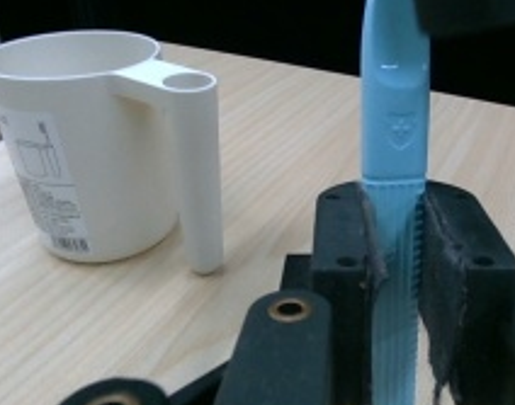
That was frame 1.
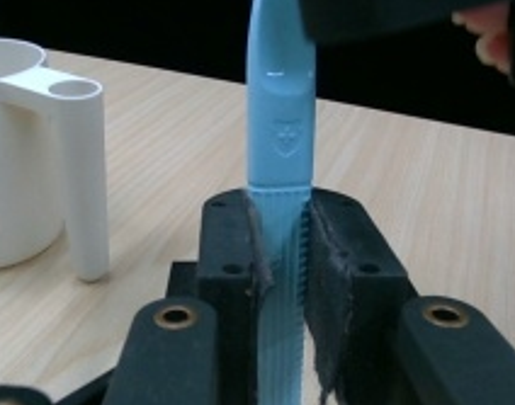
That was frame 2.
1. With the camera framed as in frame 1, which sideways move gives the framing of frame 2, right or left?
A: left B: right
B
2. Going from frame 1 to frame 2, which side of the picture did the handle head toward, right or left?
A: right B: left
B
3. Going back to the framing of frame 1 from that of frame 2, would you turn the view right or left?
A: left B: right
A
